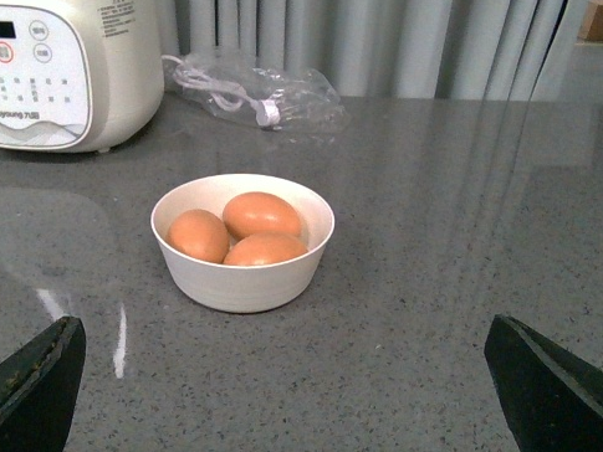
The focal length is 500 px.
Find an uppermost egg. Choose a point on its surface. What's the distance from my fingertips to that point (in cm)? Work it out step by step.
Where the fingertips would meet: pixel (275, 330), depth ≈ 10.0 cm
Uppermost egg: pixel (253, 212), depth ≈ 34.8 cm
Ahead = object depth − fingertip depth = 34.8 − 10.0 = 24.8 cm
Right of the fingertips ≈ 0.4 cm
Down from the fingertips ≈ -2.7 cm
Straight-line distance = √(ahead² + right² + down²) = √(24.8² + 0.4² + (-2.7)²) = 24.9 cm
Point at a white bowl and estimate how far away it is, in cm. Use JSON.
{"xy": [230, 288], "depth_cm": 29.2}
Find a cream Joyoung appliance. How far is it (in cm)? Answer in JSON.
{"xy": [42, 27], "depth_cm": 42.7}
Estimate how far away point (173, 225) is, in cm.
33.3
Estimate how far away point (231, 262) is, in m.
0.30
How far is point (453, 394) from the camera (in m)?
0.26
